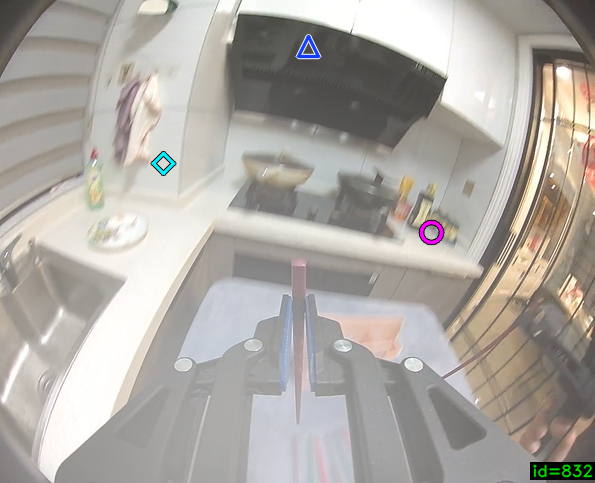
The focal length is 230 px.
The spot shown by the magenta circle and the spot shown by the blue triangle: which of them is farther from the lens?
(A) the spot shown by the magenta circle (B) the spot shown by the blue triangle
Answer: A
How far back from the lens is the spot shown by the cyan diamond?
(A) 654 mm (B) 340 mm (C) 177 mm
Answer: A
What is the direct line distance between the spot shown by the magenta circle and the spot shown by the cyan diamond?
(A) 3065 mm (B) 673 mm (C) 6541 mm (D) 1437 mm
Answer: D
